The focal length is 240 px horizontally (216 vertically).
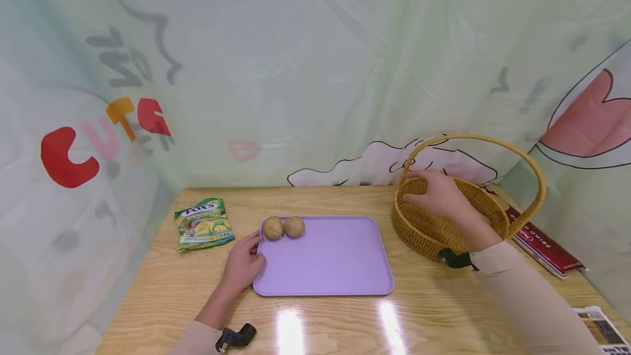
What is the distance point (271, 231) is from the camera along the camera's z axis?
0.575 m

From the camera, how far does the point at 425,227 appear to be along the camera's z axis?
0.636 m

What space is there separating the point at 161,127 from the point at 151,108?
52 mm

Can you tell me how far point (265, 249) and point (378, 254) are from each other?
10.46 inches

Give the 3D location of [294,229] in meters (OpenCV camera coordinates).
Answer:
(-0.053, 0.141, 0.584)

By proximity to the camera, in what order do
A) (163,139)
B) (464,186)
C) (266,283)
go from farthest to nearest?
(464,186) → (163,139) → (266,283)

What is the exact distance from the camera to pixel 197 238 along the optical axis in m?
0.560

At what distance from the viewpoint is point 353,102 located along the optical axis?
0.498 metres

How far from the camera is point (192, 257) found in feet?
1.817

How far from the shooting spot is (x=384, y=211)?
0.671 meters

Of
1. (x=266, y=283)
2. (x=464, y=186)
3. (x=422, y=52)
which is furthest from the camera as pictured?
(x=464, y=186)

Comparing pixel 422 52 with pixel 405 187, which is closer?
pixel 422 52

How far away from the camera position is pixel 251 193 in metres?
0.730

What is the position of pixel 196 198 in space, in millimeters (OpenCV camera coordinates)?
(-366, 72, 709)

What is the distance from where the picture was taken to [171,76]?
420 mm

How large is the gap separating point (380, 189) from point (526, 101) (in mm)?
397

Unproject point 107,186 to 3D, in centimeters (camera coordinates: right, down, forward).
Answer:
(-39.4, 2.0, 42.6)

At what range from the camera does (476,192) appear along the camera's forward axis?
0.656 m

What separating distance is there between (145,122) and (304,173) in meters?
0.420

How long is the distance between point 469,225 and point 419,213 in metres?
0.269

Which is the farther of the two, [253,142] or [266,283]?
[253,142]

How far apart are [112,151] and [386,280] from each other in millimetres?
625

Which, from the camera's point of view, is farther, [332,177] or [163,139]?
[332,177]
